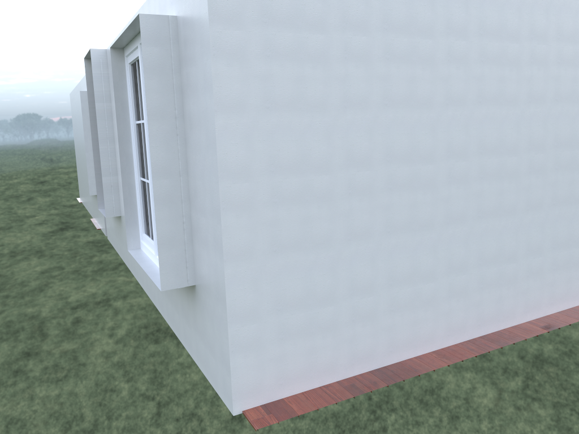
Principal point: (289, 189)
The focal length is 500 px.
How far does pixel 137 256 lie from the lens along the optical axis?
4.78 metres

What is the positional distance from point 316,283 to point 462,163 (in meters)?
1.56

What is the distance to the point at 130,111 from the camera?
488 cm

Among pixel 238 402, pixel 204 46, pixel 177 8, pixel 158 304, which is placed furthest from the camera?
pixel 158 304

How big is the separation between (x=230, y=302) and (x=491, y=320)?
2.44 meters

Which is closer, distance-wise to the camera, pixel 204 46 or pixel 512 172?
pixel 204 46

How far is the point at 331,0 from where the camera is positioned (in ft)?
10.9

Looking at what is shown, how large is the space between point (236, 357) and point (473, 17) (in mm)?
3086

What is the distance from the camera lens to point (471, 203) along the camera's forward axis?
408cm

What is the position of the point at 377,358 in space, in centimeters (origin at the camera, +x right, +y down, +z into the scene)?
(67, 128, 379)

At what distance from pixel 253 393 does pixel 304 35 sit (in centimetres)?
239

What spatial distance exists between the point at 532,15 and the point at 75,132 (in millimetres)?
12144

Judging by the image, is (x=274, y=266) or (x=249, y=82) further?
(x=274, y=266)

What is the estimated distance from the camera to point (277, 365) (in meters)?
3.40

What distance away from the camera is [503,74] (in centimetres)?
411

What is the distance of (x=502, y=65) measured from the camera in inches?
161

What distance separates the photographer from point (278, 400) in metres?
3.41

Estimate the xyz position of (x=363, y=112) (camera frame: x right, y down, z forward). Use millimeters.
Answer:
(524, -537, 3525)

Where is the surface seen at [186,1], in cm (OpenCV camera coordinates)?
(-69, -124, 333)

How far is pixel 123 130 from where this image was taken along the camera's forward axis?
4905 mm

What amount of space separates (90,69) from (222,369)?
5818 millimetres

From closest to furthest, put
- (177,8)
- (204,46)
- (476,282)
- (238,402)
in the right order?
(204,46)
(238,402)
(177,8)
(476,282)
